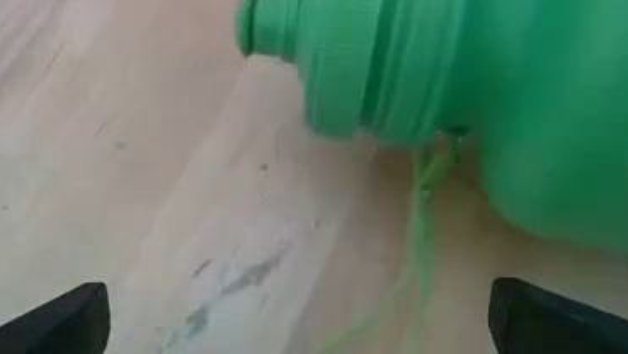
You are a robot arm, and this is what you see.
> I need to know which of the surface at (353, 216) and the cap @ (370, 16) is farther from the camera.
The surface at (353, 216)
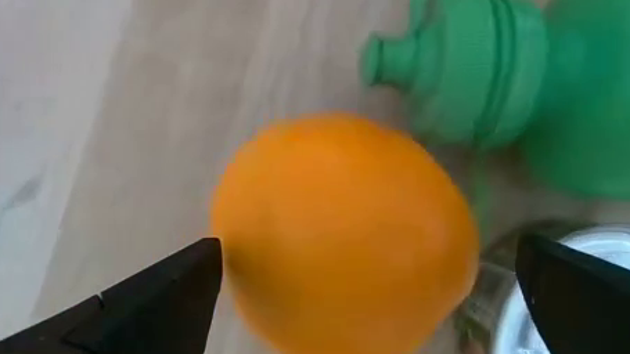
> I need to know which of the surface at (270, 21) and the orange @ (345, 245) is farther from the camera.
The surface at (270, 21)
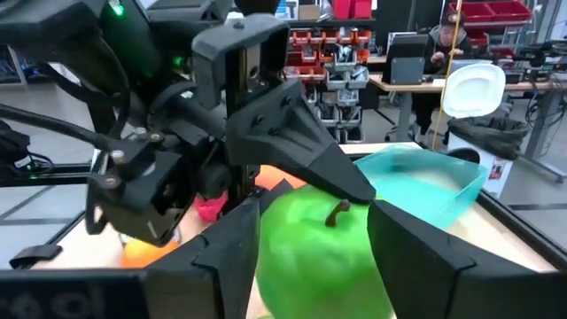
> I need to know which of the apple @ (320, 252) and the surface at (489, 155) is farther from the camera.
The surface at (489, 155)
